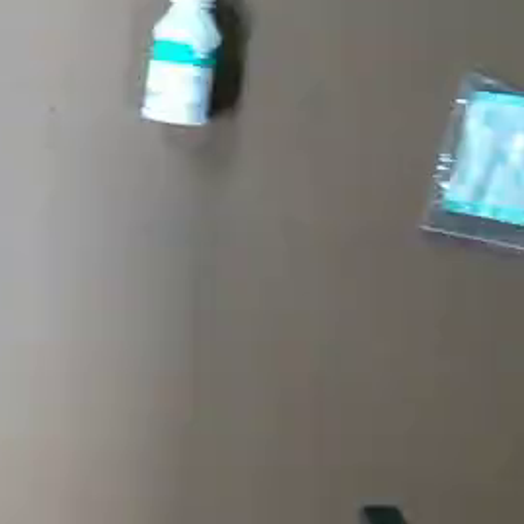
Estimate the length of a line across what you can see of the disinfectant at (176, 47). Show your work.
Actual size ≈ 4.3 cm
Endpoints: (152, 43), (216, 54)
Size in the image = sqrt((216 - 152)^2 + (54 - 43)^2) = 65 px
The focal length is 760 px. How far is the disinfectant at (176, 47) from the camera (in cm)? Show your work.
Distance = focal length * actual size / size in the image = 760 * 4.3 / 65 = 50.3 cm
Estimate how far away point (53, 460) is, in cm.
62.8
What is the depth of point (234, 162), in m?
0.56
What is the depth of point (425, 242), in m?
0.56
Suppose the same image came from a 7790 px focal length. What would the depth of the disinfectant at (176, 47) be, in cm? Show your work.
Distance = focal length * actual size / size in the image = 7790 * 4.3 / 65 = 515.3 cm
